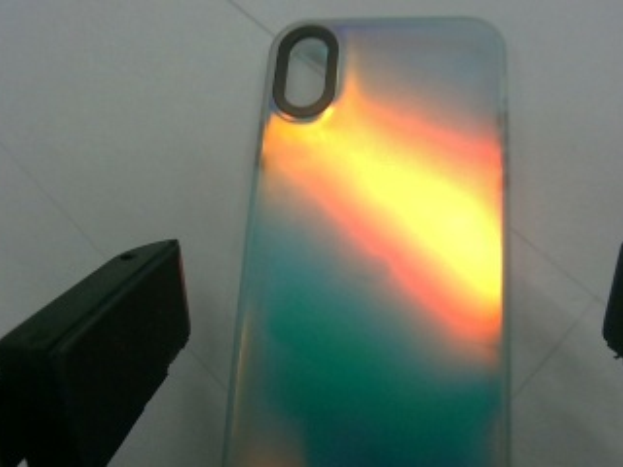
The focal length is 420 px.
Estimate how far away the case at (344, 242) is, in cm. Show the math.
Physical size ≈ 7.8 cm
Edge pixels: (246, 242), (505, 242)
Apparent size = 505 - 246 = 259 px
Distance from the camera = focal length * physical size / apparent size = 420 * 7.8 / 259 = 12.6 cm
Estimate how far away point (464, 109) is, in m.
0.13
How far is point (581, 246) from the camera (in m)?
0.12
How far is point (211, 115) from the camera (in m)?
0.14
